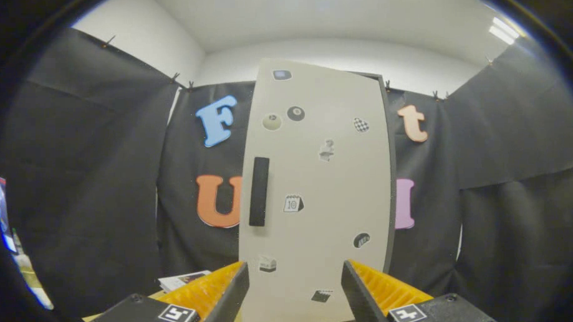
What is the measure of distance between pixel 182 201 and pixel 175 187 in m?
0.10

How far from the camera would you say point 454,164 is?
2.889 ft

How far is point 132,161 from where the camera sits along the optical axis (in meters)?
0.88

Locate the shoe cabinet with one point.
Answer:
[316,207]

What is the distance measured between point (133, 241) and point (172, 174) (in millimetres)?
492

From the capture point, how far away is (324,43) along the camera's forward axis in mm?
1459

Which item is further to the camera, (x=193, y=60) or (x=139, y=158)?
(x=193, y=60)

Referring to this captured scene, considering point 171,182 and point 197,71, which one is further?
point 197,71

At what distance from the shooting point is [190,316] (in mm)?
56

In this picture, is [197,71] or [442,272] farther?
[197,71]

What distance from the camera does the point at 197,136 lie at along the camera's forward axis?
1146mm

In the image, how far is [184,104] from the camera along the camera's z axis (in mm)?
1205

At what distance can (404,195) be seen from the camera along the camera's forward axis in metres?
0.89

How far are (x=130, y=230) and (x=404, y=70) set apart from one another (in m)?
2.14

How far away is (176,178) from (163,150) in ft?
0.76

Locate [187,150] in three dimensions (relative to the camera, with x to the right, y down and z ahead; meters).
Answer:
(-0.587, -0.090, 1.120)

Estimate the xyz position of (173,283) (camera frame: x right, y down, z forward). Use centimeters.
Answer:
(-43.4, 49.7, 53.9)

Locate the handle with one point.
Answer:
(259,190)

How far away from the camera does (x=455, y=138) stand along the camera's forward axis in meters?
0.89
